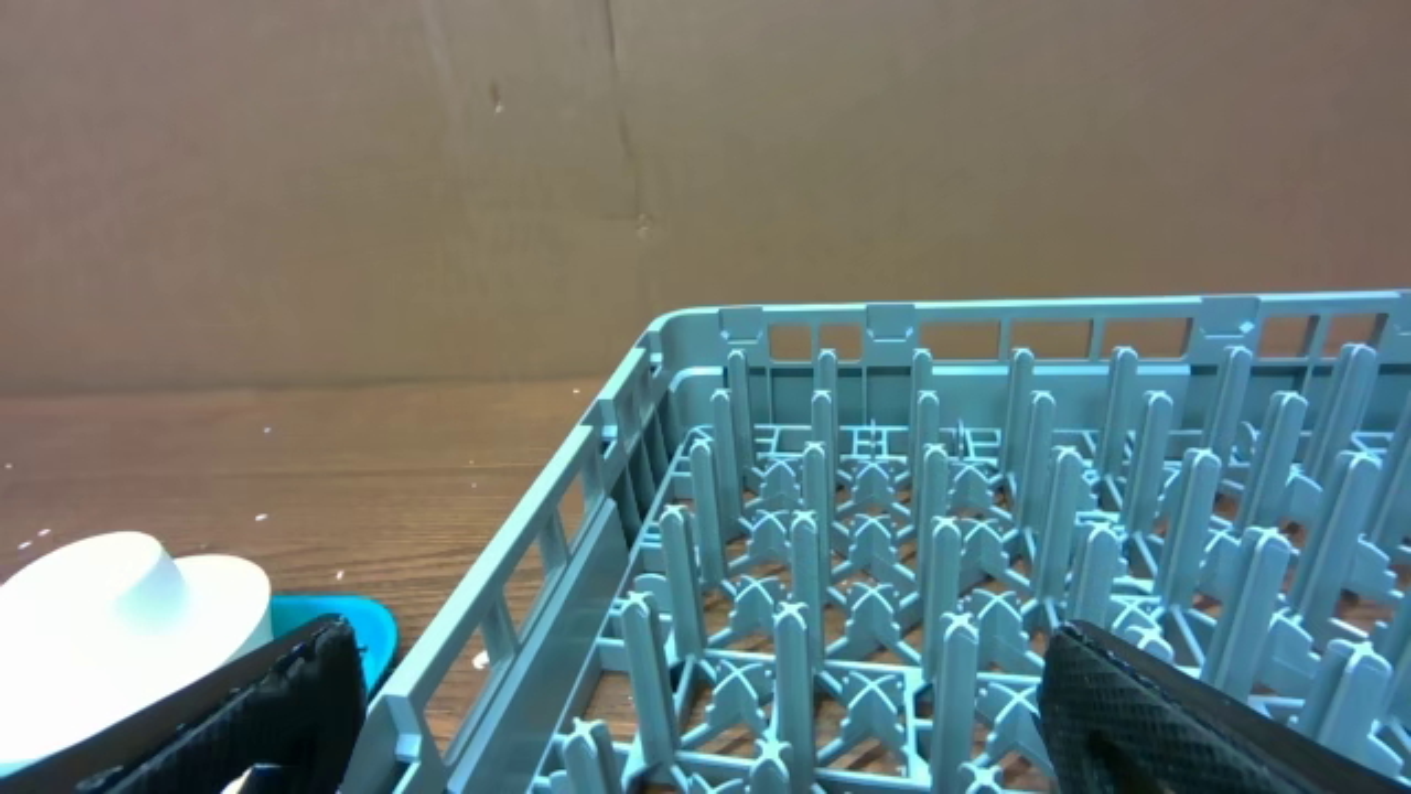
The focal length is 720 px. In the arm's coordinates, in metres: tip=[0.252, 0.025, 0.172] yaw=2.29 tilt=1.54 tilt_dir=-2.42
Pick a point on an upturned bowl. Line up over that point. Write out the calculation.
Upturned bowl: at (122, 605)
Spot straight below the gripper: below the image
Error right in the image ≈ -0.244 m
Error up in the image ≈ 0.149 m
Image right, in the arm's axes = (cos(yaw), sin(yaw)) = (cos(2.29), sin(2.29)) = (-0.659, 0.752)
Image up, in the arm's axes = (-sin(yaw), cos(yaw)) = (-0.752, -0.659)
Move = error right × image right + error up × image up = -0.244 × (-0.659, 0.752) + 0.149 × (-0.752, -0.659) = (0.049, -0.282) m
New position = tip + move = (0.252, 0.025) + (0.049, -0.282) = (0.301, -0.257) m
Length of the move = √(0.049² + (-0.282)²) = 0.286 m
Lined up before the move (within 0.02 m)? 0.286 ≥ 0.02, so no
